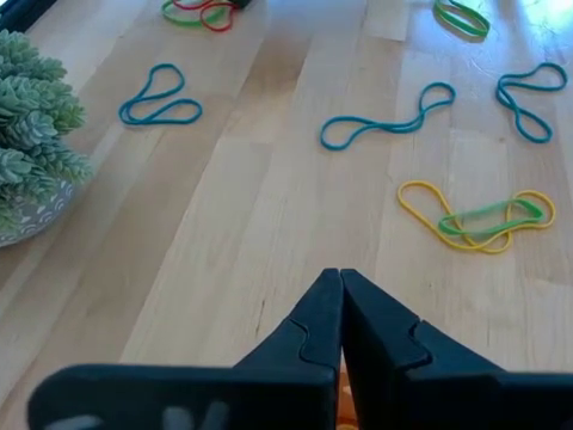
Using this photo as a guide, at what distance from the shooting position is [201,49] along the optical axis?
0.388 meters

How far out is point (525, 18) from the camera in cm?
42.7

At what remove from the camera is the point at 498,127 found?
33.5 cm

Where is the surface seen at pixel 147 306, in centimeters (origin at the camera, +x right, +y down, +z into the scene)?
(-8.8, 5.8, 24.5)

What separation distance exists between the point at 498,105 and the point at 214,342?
318 mm

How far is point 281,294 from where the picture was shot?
25.0 centimetres

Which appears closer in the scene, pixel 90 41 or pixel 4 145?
pixel 4 145

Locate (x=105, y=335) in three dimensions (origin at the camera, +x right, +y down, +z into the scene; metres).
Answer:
(-0.110, 0.073, 0.234)

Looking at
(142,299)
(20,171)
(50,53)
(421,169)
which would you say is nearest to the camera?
(20,171)

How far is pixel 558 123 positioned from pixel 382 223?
201 mm

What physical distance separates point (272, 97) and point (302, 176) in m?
0.094

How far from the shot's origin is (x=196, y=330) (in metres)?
0.237

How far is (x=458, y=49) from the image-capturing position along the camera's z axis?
39.5 cm

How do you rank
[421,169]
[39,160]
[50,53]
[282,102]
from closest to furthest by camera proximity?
[39,160]
[421,169]
[282,102]
[50,53]

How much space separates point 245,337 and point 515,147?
26.9 centimetres

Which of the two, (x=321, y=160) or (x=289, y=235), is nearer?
(x=289, y=235)

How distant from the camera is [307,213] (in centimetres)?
28.5

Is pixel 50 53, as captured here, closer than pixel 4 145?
No

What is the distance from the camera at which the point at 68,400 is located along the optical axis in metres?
0.036

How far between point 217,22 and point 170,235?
0.858ft

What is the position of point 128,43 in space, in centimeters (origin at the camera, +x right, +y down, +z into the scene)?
(-16.0, -17.3, 39.2)

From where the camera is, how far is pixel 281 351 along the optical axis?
0.062 m
